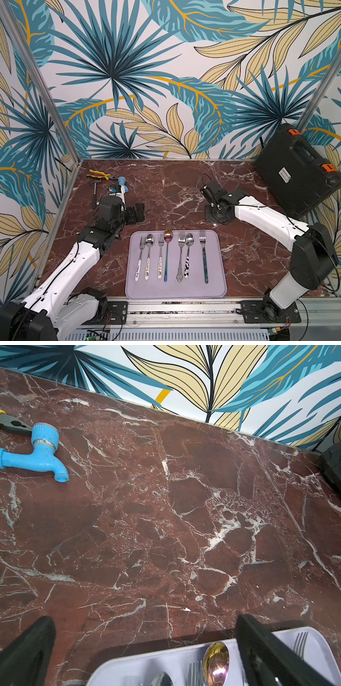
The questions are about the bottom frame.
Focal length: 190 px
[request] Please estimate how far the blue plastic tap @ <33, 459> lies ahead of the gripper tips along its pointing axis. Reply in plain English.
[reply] The blue plastic tap @ <33, 459>: 21.8cm.
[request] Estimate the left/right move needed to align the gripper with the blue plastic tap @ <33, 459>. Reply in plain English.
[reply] 16.1cm left.
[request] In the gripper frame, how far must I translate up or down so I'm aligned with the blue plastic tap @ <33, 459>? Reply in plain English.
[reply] Just 3.0cm up.
